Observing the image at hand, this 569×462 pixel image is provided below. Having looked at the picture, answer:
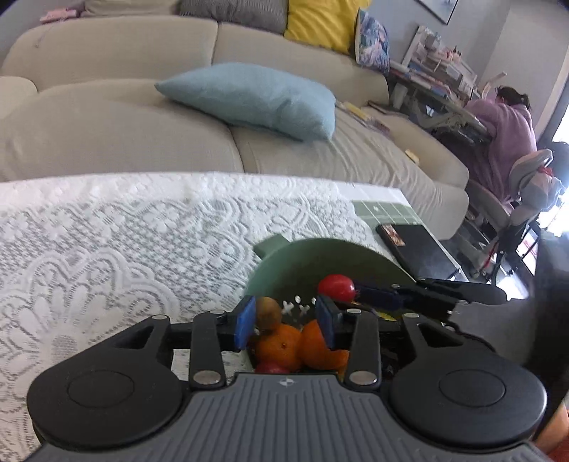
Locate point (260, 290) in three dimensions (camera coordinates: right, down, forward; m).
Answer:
(-0.021, 0.044, 0.218)

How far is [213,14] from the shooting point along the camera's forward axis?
0.777 meters

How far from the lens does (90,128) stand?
1.338 ft

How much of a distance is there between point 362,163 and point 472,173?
3.302 feet

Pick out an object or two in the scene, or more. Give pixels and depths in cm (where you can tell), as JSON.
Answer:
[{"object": "kiwi", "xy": [267, 313], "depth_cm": 21.2}, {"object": "lace cloth", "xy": [107, 249]}, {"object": "green bowl", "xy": [285, 270], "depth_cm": 24.6}, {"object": "oranges", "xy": [281, 347], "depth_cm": 20.9}, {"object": "red fruit", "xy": [336, 287], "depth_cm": 21.3}]

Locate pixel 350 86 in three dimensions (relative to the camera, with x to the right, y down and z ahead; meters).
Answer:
(0.327, -0.770, 1.172)

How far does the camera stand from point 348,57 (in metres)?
1.105

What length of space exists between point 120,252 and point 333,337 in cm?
26.4

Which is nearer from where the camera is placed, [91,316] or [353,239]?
[91,316]

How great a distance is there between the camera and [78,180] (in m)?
0.312

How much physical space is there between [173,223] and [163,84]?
1.415ft

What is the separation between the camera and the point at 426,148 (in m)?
0.973

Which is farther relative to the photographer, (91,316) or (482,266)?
(482,266)

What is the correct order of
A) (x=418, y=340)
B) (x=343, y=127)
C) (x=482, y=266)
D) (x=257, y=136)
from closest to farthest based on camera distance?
(x=418, y=340), (x=257, y=136), (x=343, y=127), (x=482, y=266)

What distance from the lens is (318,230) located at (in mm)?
406

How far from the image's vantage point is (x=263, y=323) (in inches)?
8.37

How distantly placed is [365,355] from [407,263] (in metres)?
0.373

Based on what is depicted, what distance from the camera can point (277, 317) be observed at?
218 mm
